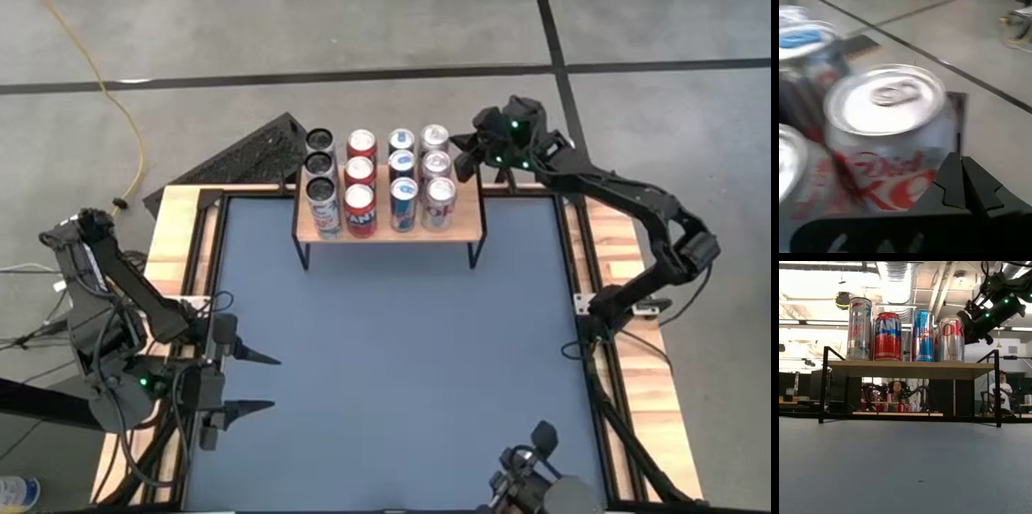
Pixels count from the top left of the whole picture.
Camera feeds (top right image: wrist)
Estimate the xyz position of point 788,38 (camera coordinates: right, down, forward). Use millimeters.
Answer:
(-64, -49, 137)

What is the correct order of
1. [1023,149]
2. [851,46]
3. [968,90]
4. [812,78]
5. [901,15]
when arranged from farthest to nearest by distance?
1. [901,15]
2. [851,46]
3. [968,90]
4. [1023,149]
5. [812,78]

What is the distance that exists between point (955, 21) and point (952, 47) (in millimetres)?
706

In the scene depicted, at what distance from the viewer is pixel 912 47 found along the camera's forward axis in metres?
2.54

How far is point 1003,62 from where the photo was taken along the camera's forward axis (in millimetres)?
2079

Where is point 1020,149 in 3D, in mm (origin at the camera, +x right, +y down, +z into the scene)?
(714, 142, 1338)

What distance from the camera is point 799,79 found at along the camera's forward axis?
128mm

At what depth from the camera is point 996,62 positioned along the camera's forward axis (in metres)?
2.09

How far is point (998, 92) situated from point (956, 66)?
52.2cm

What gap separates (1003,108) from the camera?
1623 millimetres

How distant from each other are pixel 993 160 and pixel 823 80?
133.6cm

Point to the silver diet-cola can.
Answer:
(889, 134)

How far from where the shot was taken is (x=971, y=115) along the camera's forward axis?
63.81 inches

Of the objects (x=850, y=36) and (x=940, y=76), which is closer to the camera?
(x=940, y=76)

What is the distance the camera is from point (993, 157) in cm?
133.0

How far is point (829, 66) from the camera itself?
13.6 cm

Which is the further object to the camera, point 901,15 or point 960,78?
point 901,15
